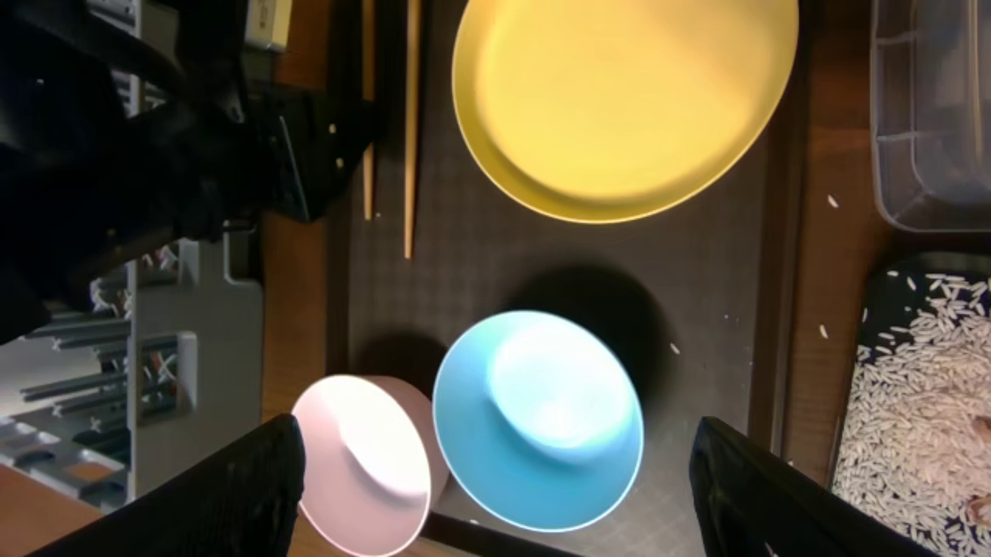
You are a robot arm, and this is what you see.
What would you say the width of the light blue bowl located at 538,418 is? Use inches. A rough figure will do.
5 inches
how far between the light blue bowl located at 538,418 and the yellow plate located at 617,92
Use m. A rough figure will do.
0.20 meters
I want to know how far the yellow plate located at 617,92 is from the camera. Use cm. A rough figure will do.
29 centimeters
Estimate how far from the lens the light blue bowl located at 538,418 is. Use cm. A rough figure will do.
32 centimeters
